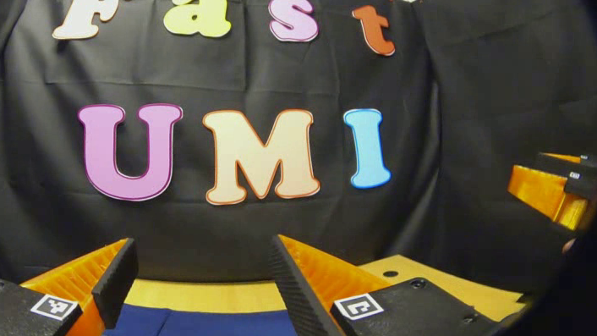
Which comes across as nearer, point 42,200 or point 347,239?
point 42,200

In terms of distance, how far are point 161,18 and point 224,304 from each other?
1018 millimetres

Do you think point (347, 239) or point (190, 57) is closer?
point (190, 57)

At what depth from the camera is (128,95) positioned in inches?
25.02

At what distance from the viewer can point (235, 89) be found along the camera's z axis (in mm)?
754

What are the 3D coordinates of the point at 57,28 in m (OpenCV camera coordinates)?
(-0.763, -0.513, 0.504)

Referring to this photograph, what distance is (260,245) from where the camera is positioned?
827 mm

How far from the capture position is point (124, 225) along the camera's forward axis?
671mm

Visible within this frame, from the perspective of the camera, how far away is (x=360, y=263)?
1.00 metres

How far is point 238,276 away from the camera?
81.8cm

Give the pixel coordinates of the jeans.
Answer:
(207, 332)

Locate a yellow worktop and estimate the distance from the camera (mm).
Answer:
(207, 296), 703 mm

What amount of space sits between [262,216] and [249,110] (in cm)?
36.6

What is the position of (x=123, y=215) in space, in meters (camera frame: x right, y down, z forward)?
(-0.495, 0.181, 0.665)

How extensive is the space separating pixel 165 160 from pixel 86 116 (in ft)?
0.94

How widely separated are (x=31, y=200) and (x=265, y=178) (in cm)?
77.5

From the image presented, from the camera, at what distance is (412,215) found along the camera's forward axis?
107.6cm

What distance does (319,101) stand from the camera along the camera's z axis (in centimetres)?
86.1
